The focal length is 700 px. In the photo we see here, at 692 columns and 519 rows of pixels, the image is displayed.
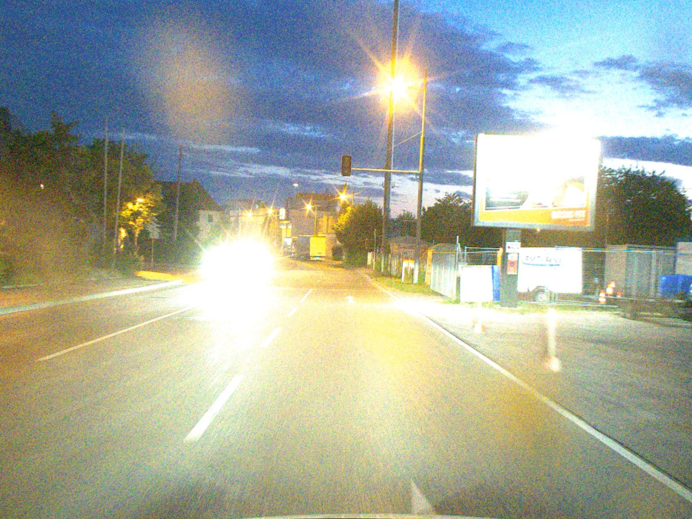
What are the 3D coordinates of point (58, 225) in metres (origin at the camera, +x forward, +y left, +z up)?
(26.00, 10.75, 1.20)

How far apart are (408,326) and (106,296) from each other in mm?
11756

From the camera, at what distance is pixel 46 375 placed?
28.7ft

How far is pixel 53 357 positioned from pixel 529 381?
680 cm

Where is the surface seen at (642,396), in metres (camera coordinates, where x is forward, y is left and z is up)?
(8.54, -3.61, -1.60)

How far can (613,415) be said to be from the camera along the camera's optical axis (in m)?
7.40

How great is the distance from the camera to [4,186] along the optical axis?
4309 cm

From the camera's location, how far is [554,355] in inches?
472

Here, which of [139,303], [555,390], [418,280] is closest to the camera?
[555,390]

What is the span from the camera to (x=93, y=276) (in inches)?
1174

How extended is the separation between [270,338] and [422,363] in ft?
11.6

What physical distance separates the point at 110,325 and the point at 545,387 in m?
9.77

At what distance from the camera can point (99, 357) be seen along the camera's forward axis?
406 inches

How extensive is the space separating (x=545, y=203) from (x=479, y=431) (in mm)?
17511

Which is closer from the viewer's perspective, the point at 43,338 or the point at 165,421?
the point at 165,421

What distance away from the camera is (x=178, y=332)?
14.0 m

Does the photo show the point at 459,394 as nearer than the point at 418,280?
Yes

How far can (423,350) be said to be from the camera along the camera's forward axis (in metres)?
12.0

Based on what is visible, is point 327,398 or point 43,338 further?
point 43,338

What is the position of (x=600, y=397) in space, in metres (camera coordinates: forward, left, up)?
(8.41, -3.05, -1.58)

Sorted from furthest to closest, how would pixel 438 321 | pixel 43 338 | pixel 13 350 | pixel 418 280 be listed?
1. pixel 418 280
2. pixel 438 321
3. pixel 43 338
4. pixel 13 350

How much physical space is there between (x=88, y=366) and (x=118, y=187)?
1035 inches

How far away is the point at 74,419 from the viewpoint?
6525mm
